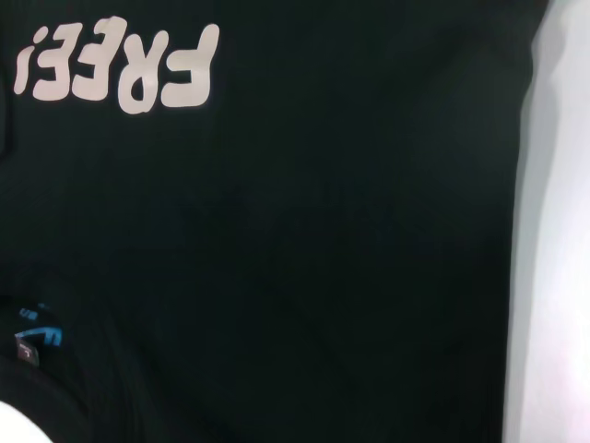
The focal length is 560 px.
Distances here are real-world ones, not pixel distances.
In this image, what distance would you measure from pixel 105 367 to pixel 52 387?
38mm

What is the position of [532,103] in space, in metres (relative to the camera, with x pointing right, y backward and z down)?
(0.091, -0.222, -0.047)

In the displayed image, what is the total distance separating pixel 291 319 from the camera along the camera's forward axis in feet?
0.827

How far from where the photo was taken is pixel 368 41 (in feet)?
0.860

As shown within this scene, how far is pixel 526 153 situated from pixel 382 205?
6.1cm

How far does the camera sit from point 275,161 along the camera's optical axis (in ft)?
0.899

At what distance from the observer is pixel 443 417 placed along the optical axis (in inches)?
8.40

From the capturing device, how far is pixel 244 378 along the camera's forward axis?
25.7cm

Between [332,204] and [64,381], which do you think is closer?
[332,204]

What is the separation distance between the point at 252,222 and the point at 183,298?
53 mm

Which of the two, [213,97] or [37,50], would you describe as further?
[37,50]

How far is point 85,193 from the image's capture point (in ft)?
1.100

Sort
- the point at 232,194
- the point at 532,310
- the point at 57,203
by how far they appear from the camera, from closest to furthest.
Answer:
the point at 532,310 → the point at 232,194 → the point at 57,203

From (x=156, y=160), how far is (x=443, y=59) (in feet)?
0.536

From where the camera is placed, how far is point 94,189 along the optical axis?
1.089ft

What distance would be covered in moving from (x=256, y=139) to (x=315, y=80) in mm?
41

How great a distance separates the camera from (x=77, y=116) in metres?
0.353

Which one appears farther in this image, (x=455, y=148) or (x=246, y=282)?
(x=246, y=282)

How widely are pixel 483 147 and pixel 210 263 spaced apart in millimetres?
140

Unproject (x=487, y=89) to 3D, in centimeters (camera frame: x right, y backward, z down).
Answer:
(7.6, -23.1, -5.5)

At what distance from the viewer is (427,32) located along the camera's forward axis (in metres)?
0.247

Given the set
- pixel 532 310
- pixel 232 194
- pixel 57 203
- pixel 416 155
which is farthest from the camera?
pixel 57 203

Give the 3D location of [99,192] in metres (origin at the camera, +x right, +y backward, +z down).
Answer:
(-0.118, -0.329, -0.018)
